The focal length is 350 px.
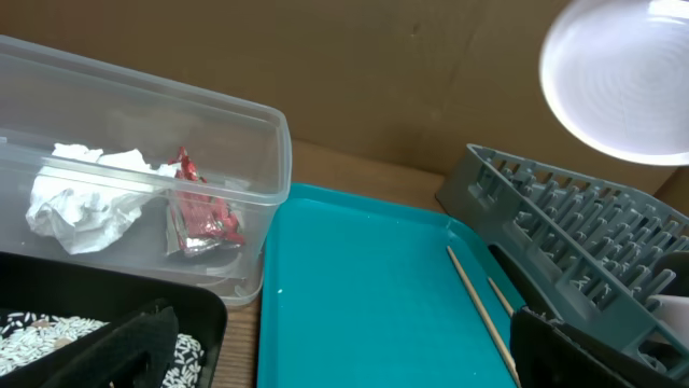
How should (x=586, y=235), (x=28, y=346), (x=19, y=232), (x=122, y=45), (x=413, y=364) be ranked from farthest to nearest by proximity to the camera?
(x=586, y=235) → (x=122, y=45) → (x=413, y=364) → (x=19, y=232) → (x=28, y=346)

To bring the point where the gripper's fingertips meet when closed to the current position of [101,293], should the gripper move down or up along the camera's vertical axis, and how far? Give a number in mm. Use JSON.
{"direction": "down", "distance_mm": 32}

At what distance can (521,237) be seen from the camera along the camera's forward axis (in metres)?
0.440

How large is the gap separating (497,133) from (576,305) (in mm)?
405

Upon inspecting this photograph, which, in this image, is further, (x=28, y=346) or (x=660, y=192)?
(x=660, y=192)

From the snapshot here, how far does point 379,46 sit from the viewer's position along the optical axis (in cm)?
55.6

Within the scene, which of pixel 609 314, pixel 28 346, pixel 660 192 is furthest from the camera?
pixel 660 192

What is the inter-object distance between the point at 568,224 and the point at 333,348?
21.27 inches

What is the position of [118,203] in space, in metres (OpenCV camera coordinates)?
(-0.162, 0.006, 0.247)

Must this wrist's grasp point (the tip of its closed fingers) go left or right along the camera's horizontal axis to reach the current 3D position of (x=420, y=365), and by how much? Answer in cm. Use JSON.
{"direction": "right", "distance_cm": 6.5}

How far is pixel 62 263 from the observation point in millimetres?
219

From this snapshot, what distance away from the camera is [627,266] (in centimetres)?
52.9

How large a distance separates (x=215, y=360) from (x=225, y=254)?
0.100 m

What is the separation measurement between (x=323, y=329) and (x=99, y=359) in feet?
0.811

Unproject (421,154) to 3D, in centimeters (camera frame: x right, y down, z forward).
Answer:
(14.6, -7.8, 67.9)

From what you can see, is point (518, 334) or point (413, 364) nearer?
point (518, 334)

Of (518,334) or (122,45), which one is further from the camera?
(122,45)

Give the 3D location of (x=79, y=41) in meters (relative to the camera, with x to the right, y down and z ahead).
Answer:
(-0.379, -0.218, 0.491)

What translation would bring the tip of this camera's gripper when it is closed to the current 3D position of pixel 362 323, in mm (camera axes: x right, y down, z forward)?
(16, 83, 220)

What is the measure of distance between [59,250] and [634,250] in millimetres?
741

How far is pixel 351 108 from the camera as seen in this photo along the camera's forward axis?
603 millimetres

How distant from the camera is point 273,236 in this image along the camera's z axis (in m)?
0.369

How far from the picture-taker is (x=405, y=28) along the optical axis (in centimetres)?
54.8

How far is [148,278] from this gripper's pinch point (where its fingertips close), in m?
0.189

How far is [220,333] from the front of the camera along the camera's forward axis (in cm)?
23.5

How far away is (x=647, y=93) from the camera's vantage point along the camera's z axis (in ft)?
0.974

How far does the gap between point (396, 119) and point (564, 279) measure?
37.0 cm
